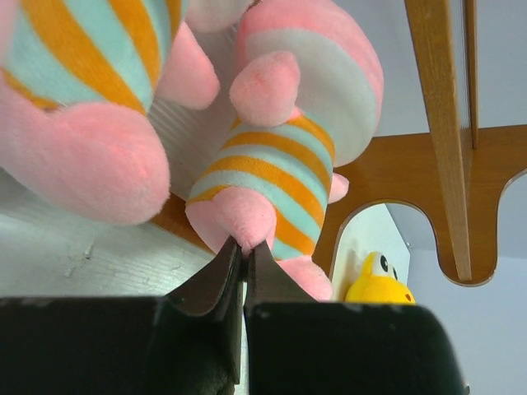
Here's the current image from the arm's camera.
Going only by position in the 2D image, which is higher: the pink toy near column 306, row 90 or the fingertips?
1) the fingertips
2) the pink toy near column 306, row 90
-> 2) the pink toy near column 306, row 90
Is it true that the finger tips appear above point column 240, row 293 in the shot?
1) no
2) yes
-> 2) yes
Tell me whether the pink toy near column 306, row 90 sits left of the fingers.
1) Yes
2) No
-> 2) No
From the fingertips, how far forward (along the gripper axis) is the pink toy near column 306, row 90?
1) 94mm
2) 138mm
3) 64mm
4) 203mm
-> 3) 64mm
